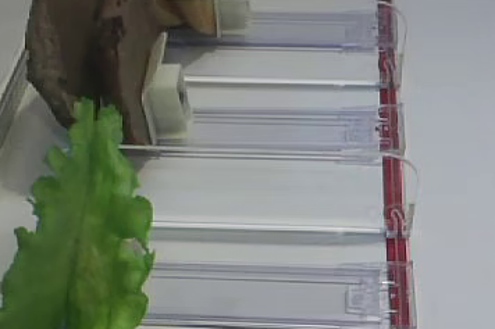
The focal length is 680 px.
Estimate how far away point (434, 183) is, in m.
0.38
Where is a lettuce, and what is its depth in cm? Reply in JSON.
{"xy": [71, 285], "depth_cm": 28.5}
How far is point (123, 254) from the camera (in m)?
0.25
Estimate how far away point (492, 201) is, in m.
0.37
